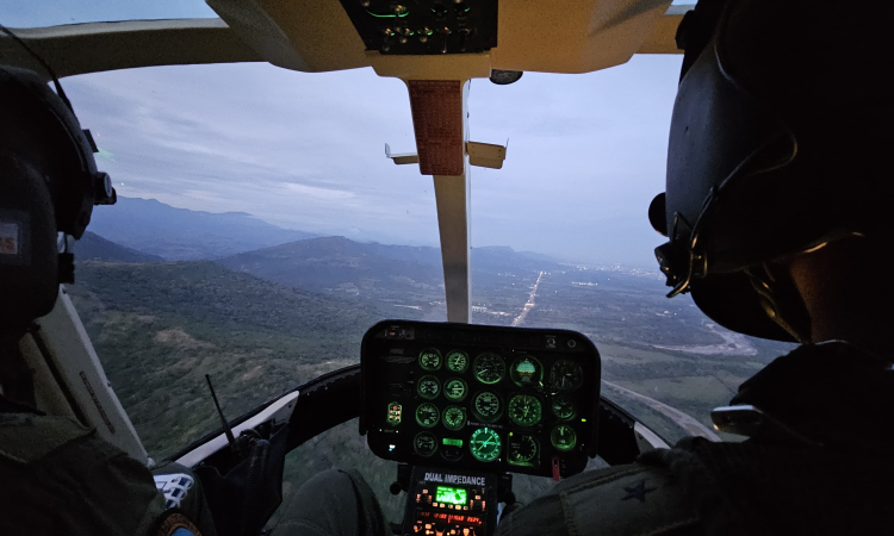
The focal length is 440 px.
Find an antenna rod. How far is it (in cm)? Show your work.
Location: (222, 417)
Edges: (205, 374), (236, 452)
Apparent size = sqrt((236 - 205)**2 + (452 - 374)**2) = 84 px
True size ~ 16.5 cm
Distance = focal length * true size / apparent size = 440 * 16.5 / 84 = 86.4 cm
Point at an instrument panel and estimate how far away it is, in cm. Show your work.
Location: (479, 397)
Edges: (362, 385), (596, 409)
Apparent size = sqrt((596 - 362)**2 + (409 - 385)**2) = 235 px
True size ~ 53.2 cm
Distance = focal length * true size / apparent size = 440 * 53.2 / 235 = 99.6 cm
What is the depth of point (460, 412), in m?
1.014
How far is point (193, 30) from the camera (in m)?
0.830
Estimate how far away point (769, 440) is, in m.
0.336
